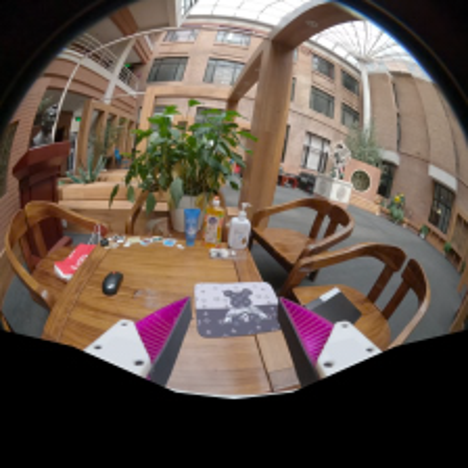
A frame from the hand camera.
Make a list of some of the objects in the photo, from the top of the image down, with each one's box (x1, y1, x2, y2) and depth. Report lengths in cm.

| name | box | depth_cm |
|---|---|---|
| wooden chair | [125, 190, 169, 236] | 168.5 |
| yellow liquid bottle | [203, 196, 226, 249] | 73.1 |
| wooden chair | [249, 198, 353, 272] | 127.4 |
| white pump bottle | [228, 203, 251, 249] | 76.5 |
| blue tube | [184, 209, 201, 247] | 72.6 |
| black computer mouse | [102, 272, 123, 295] | 43.4 |

